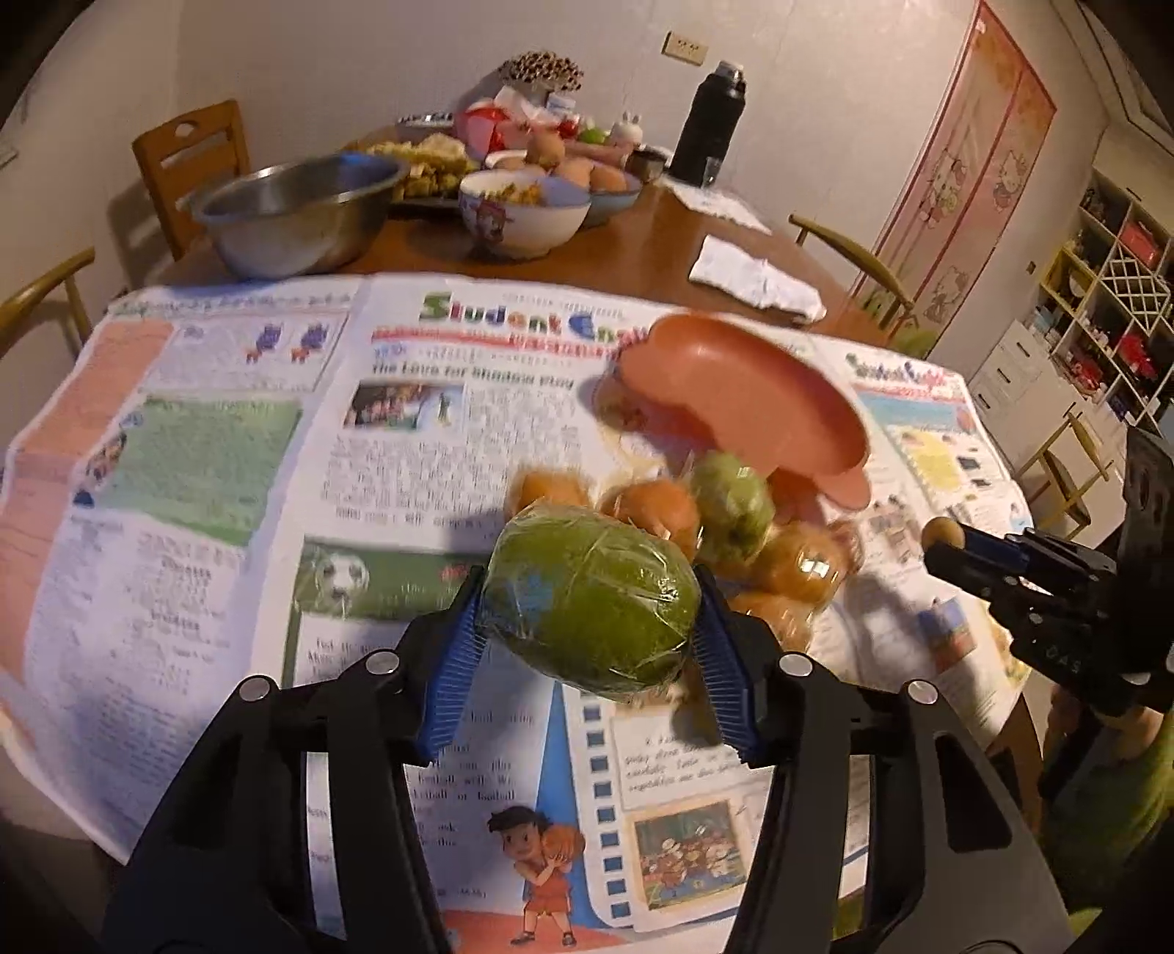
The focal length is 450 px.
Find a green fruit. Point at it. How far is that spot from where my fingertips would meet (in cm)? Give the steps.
Where the fingertips would meet: pixel (585, 587), depth ~ 13.1 cm
Green fruit: pixel (596, 601), depth ~ 9.4 cm
Ahead = object depth - fingertip depth = 9.4 - 13.1 = -3.7 cm
Right of the fingertips ~ 0.2 cm
Down from the fingertips ~ -0.6 cm
Straight-line distance = sqrt(ahead**2 + right**2 + down**2) = sqrt((-3.7)**2 + 0.2**2 + (-0.6)**2) = 3.8 cm
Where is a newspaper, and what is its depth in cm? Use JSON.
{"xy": [250, 481], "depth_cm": 16.5}
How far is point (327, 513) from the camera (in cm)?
16.8
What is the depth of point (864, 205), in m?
1.217
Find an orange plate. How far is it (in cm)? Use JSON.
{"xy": [768, 409], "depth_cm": 28.2}
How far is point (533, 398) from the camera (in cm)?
23.6
